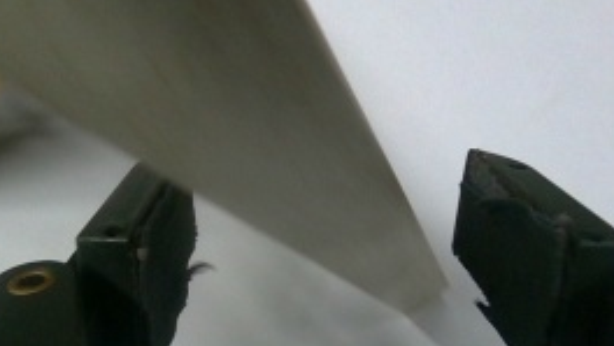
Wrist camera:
What distance separates point 433,277 from the camera, in inches? 6.6 inches
Looking at this photo, what's the depth of point 510,12, in inches? 10.3 inches
If you stretched a string from point 377,340 straight to point 433,277, how long would it be, in inches? 1.1 inches
How far does point 377,340 lie from the point of view of this shot, in inches? 6.7 inches
Please determine how far apart point 510,12 and point 582,24 are. In inches, please. 1.4 inches
Is point 450,159 at less than 5.4 inches from the camera? True or false? False
Camera distance of point 582,24, in inches? 10.1 inches
